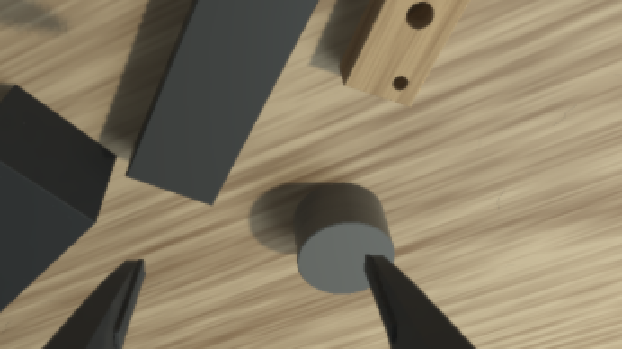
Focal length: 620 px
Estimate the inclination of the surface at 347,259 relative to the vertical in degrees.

90

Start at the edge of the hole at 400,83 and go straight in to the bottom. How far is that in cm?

1.0

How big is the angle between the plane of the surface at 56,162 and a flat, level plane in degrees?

90

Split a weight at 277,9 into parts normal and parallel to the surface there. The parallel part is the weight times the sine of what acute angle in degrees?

0

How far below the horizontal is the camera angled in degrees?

54

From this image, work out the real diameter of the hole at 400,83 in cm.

0.7

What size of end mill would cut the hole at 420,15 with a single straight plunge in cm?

1.2

